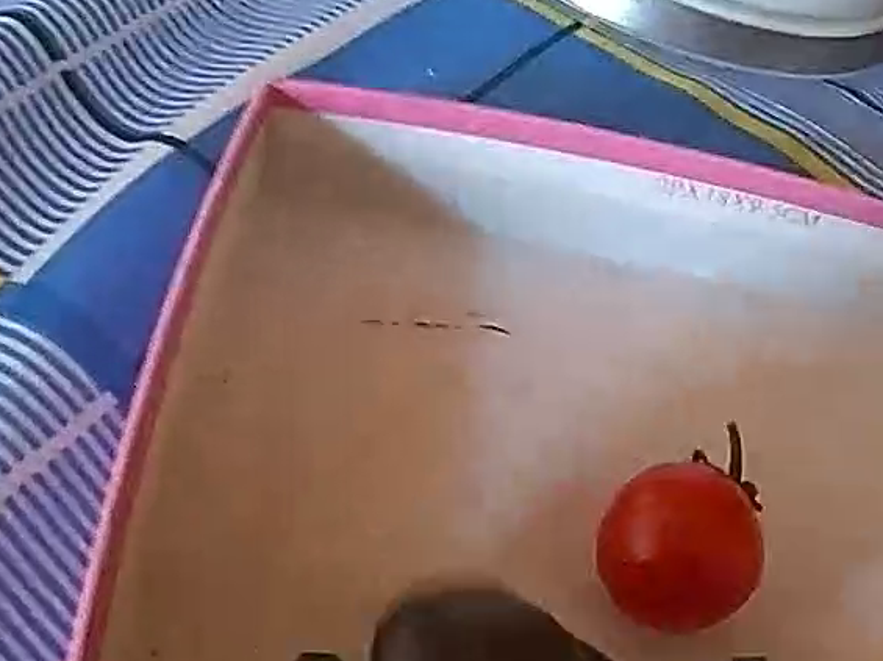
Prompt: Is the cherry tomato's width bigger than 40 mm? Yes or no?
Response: no

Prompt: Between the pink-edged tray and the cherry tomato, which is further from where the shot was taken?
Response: the pink-edged tray

